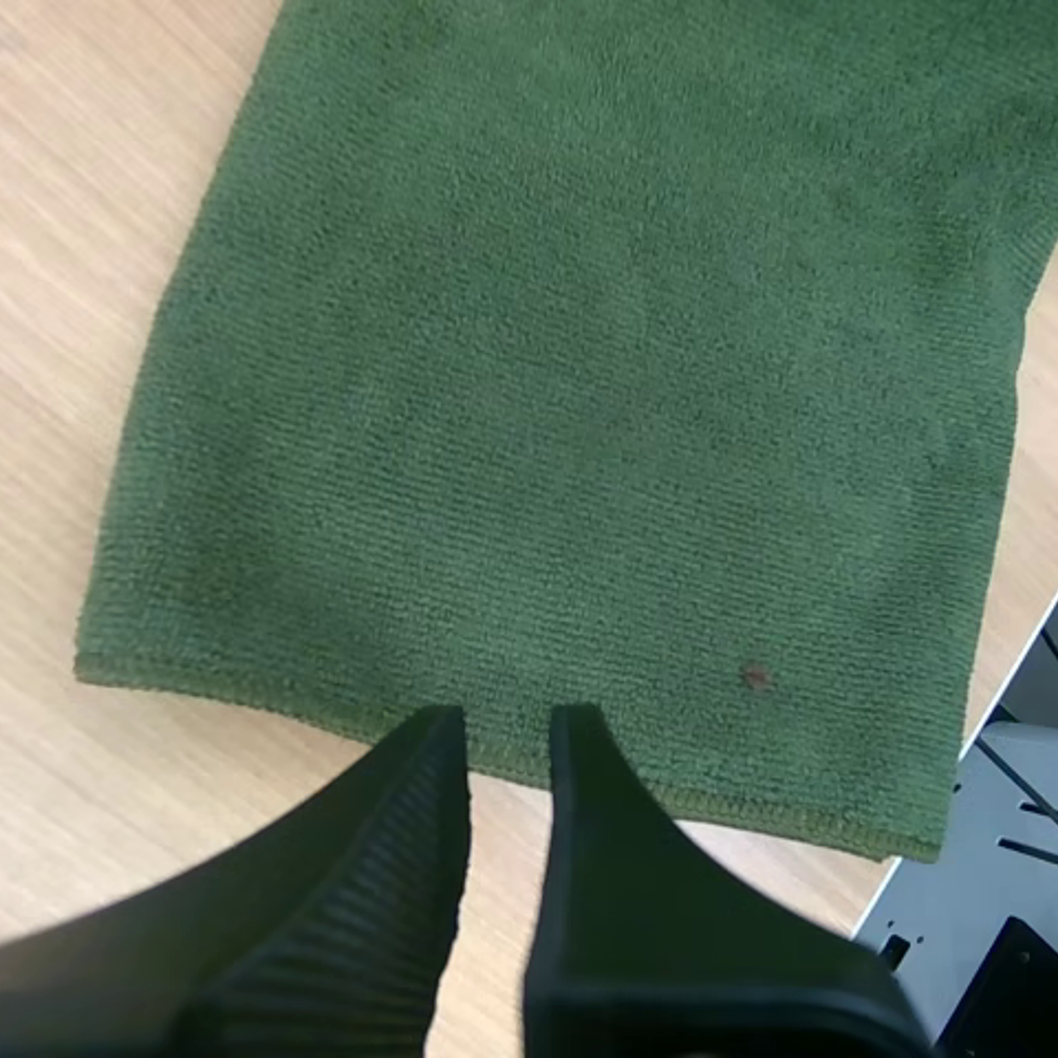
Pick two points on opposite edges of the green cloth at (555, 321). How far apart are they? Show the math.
Real size ≈ 20.0 cm
Endpoints: (190, 237), (1012, 428)
Size in the image = sqrt((1012 - 190)^2 + (428 - 237)^2) = 844 px
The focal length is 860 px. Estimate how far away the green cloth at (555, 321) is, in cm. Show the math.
Distance from the camera = focal length * real size / size in the image = 860 * 20.0 / 844 = 20.4 cm
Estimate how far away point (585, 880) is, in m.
0.069
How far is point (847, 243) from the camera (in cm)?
21.9
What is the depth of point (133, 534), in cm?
16.1
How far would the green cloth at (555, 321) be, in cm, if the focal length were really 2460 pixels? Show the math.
Distance from the camera = focal length * real size / size in the image = 2460 * 20.0 / 844 = 58.3 cm
